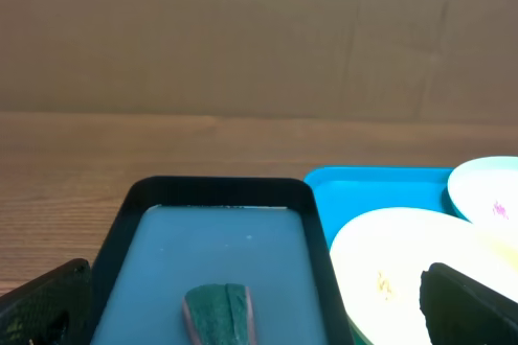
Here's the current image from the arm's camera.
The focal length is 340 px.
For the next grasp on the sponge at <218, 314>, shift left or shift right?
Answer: Relative to the end effector, the sponge at <218, 314> falls on the left.
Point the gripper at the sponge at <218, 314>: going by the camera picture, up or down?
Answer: In the camera picture, the jaws need to travel toward the sponge at <218, 314> by going down.
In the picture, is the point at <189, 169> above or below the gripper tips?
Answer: In the picture, the point at <189, 169> is above the gripper tips.
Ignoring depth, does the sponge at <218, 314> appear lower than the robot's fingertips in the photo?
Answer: Yes.
